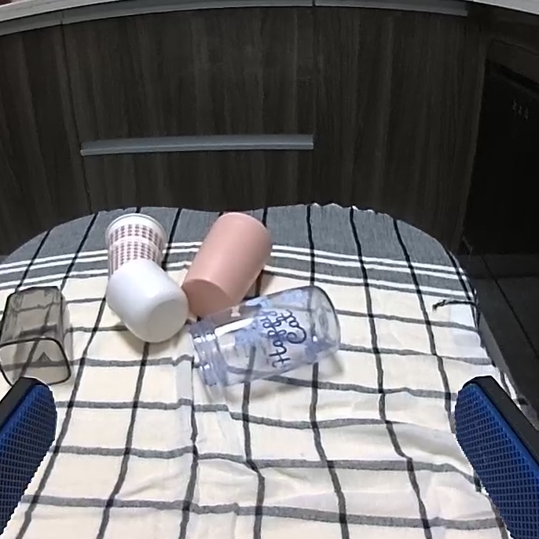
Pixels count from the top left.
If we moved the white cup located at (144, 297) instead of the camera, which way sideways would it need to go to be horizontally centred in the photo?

right

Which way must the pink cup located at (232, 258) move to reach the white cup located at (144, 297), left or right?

left

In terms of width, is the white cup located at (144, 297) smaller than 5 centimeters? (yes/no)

No

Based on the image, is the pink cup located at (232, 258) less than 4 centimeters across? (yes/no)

No

